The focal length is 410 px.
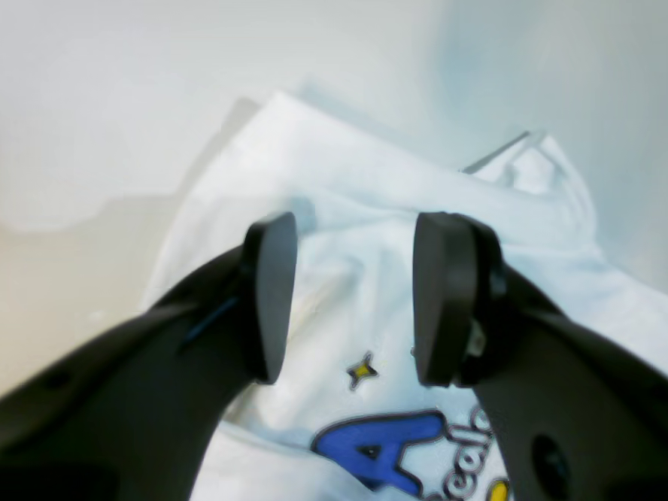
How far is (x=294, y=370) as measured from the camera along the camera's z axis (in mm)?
192

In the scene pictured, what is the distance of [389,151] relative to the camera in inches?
7.58

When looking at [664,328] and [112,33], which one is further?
[664,328]

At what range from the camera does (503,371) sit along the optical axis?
0.085 m

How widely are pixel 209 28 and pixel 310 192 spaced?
0.260 ft

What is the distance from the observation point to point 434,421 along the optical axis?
209mm

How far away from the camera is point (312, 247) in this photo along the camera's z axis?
186mm

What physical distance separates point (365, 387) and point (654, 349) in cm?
21.8

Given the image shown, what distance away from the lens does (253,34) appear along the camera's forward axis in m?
0.181

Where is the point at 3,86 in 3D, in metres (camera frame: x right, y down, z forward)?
(-0.121, -0.061, 0.160)

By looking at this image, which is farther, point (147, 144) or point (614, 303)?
point (614, 303)

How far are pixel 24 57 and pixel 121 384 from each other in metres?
0.157

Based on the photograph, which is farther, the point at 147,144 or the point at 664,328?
the point at 664,328

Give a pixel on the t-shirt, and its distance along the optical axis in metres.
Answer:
(364,201), 0.191 metres

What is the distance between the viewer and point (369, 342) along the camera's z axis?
0.651 ft

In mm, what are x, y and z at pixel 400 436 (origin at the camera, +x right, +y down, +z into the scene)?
(34, 95, 206)

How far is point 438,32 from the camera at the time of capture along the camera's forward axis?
0.204 meters
